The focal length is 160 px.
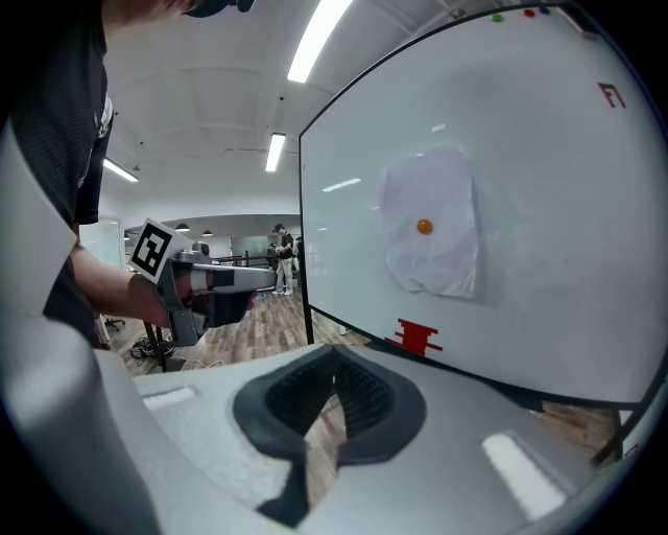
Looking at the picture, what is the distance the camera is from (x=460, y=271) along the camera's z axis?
0.815 ft

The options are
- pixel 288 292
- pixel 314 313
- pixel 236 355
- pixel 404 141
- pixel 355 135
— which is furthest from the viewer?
pixel 288 292

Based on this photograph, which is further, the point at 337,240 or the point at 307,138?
the point at 307,138

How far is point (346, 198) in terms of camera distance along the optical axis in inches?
19.37

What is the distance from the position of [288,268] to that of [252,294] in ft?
11.796

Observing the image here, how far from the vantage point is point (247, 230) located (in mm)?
4457

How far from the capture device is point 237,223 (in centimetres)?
427.4

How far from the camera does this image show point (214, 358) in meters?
1.378

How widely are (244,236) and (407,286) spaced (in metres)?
5.167

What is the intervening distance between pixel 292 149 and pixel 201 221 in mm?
3437

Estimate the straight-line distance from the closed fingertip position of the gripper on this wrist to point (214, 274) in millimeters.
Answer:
170

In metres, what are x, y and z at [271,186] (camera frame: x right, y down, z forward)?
(-1.629, -2.064, 3.681)

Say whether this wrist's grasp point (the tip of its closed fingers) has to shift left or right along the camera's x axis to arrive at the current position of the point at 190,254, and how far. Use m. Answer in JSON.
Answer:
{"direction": "left", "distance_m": 0.189}

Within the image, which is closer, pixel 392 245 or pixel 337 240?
pixel 392 245

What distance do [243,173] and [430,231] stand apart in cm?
447.1

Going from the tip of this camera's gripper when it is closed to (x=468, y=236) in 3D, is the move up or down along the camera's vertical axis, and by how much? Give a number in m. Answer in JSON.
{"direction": "up", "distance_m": 0.107}

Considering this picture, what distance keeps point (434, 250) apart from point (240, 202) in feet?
14.365

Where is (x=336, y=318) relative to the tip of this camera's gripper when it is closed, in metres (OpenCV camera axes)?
(0.014, 0.155, 0.506)

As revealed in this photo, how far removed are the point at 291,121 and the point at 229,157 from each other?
1890mm

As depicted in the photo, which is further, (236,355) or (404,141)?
(236,355)

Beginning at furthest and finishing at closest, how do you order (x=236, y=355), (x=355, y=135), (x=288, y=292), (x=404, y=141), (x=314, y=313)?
(x=288, y=292) → (x=314, y=313) → (x=236, y=355) → (x=355, y=135) → (x=404, y=141)

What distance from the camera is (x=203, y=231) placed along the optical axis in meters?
4.021

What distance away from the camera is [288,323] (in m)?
2.318

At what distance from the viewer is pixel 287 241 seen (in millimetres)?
3666

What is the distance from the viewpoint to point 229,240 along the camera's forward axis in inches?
176.54

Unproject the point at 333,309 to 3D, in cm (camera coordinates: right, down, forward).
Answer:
(-0.5, 17.5, 61.9)

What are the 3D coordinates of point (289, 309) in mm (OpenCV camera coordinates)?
(-858, 831, 2879)
